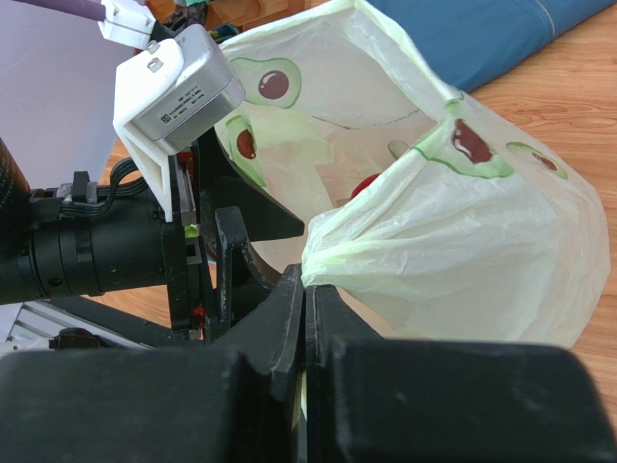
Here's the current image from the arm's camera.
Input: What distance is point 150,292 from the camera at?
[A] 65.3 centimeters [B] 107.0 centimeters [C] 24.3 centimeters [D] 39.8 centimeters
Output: [A]
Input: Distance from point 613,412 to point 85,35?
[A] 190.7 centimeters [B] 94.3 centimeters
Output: [B]
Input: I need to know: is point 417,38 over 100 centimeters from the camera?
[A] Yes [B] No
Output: [B]
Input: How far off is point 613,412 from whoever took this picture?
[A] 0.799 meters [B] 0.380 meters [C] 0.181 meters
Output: [B]
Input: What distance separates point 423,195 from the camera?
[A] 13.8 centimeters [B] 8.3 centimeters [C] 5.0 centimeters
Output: [A]
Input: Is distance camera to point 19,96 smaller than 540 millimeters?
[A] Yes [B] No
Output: [B]
